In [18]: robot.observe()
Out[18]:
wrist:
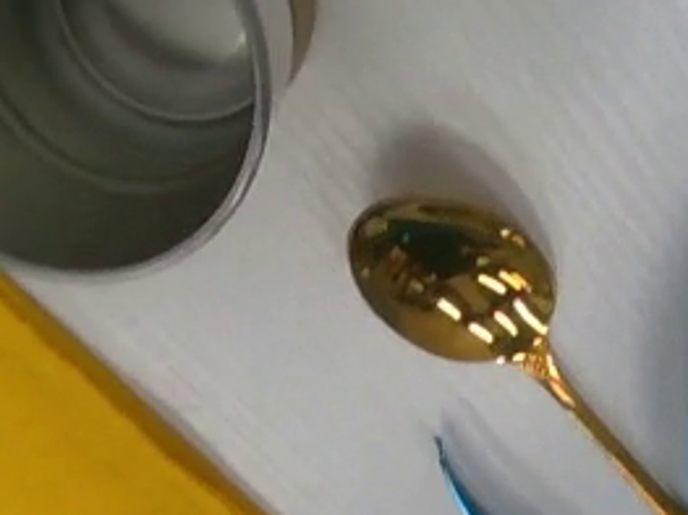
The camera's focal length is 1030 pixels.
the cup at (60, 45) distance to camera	25.9 cm.
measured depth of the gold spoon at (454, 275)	25.2 cm.
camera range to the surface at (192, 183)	22.8 cm.
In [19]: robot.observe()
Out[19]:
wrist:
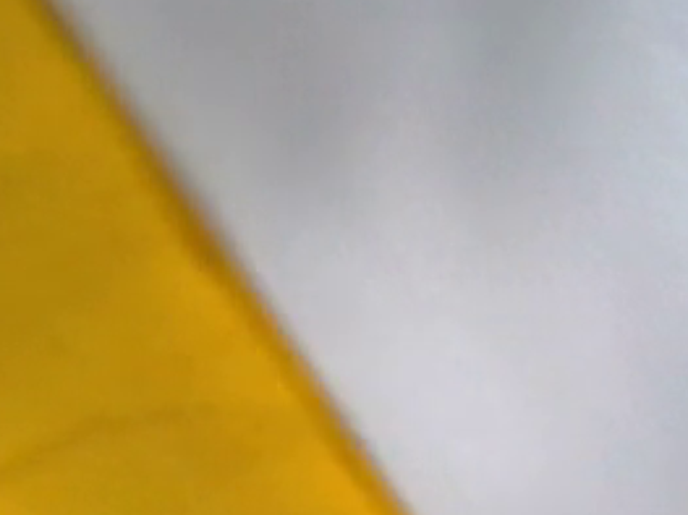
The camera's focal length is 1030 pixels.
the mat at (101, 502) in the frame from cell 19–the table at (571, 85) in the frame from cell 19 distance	16.4 cm.
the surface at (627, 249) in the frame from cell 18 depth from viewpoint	26.6 cm.
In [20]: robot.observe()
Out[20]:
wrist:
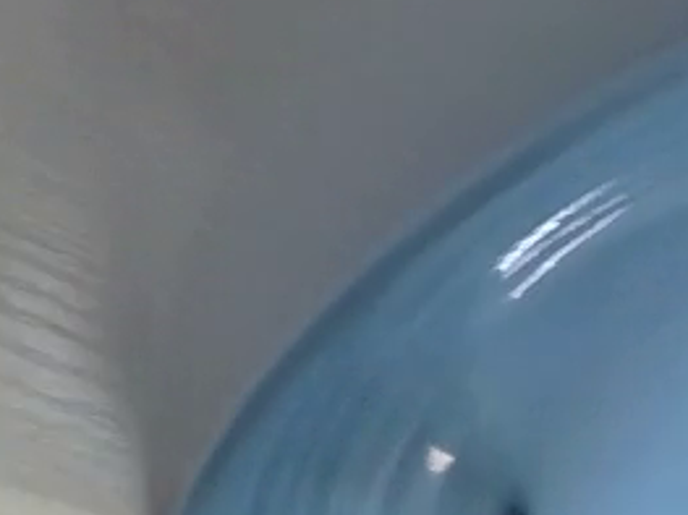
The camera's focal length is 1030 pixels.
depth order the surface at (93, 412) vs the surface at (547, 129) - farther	The surface at (93, 412).
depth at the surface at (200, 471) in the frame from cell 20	13.4 cm.
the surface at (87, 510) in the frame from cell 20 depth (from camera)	14.6 cm.
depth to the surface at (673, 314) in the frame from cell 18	27.1 cm.
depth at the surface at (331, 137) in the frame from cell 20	11.6 cm.
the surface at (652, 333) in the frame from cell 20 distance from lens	12.6 cm.
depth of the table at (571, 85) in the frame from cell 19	22.4 cm.
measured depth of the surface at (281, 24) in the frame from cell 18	20.9 cm.
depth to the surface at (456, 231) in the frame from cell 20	11.7 cm.
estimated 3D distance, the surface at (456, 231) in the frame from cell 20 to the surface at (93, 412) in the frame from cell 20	5.5 cm.
